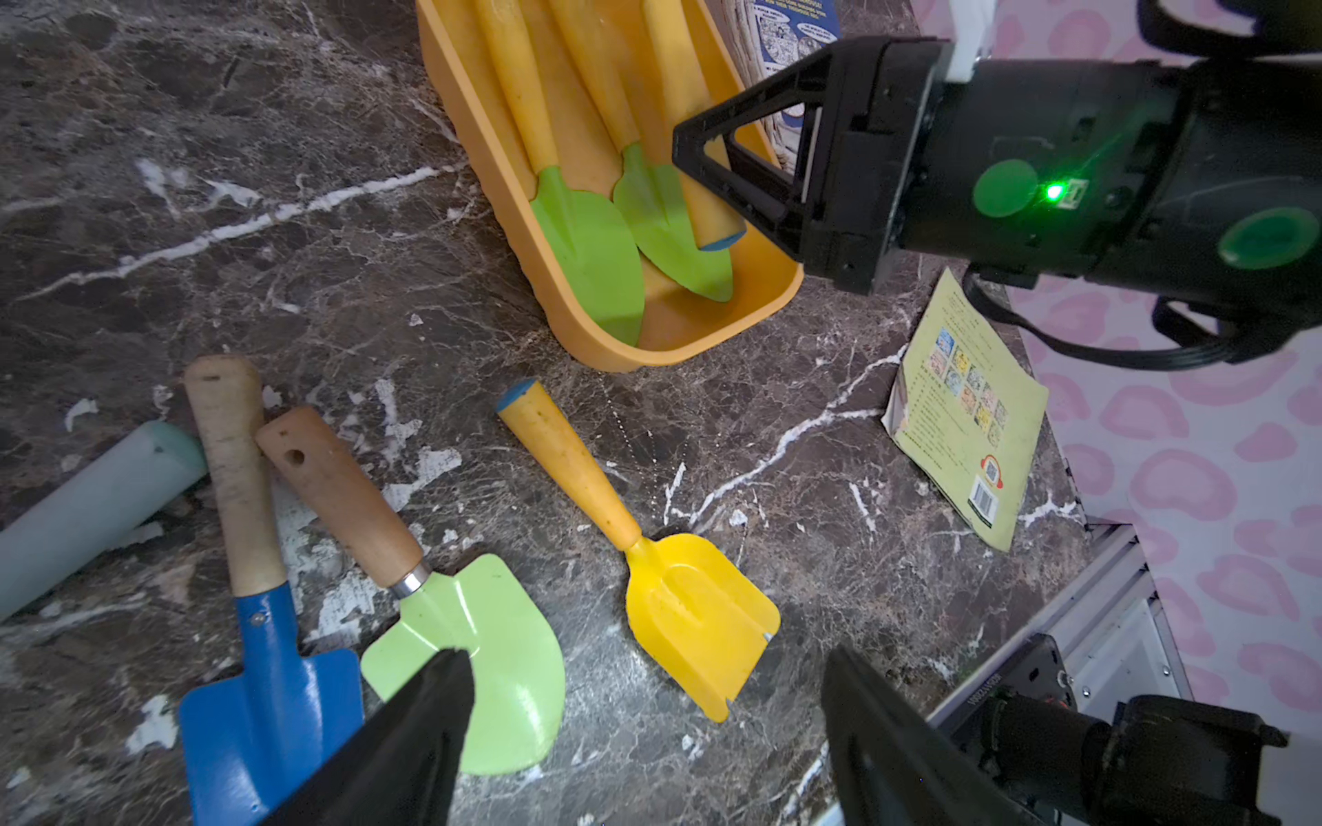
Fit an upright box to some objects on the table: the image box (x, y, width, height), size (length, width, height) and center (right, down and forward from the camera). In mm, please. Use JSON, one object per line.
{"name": "yellow toy shovel", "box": [498, 381, 282, 342], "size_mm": [198, 64, 34], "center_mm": [-13, 64, 257]}

